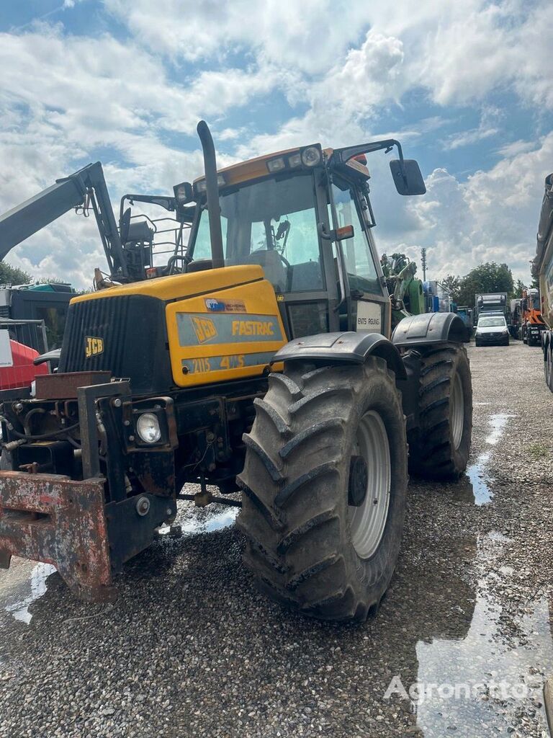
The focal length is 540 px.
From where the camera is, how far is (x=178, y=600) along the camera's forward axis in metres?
3.02

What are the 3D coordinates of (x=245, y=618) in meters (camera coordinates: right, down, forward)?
(-0.16, 1.29, 2.77)

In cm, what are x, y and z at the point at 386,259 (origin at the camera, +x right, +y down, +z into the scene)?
(176, -176, 861)

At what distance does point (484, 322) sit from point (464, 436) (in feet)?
76.3

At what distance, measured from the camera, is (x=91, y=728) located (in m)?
2.10

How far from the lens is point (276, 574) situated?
242 centimetres

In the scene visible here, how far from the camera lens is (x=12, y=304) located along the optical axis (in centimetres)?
1224

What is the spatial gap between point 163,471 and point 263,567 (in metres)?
0.66

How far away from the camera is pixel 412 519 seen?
3.97 meters

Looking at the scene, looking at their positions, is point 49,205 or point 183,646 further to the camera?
point 49,205

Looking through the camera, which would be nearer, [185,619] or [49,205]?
[185,619]

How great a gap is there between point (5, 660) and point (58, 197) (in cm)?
750

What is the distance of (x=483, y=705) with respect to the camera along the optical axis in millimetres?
2080

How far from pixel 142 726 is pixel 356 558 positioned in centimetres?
112

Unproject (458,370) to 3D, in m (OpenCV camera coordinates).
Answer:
(1.73, 0.01, 5.09)

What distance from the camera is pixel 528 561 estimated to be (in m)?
3.22

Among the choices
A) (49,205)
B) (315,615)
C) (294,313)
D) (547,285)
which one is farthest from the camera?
(547,285)

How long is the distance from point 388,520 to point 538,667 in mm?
1062

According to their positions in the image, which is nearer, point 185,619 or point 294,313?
point 185,619

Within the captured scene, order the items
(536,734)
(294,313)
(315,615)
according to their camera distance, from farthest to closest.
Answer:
(294,313) > (315,615) > (536,734)

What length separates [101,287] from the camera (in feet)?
13.3

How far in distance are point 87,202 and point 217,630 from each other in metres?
7.88

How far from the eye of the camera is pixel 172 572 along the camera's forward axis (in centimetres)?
339
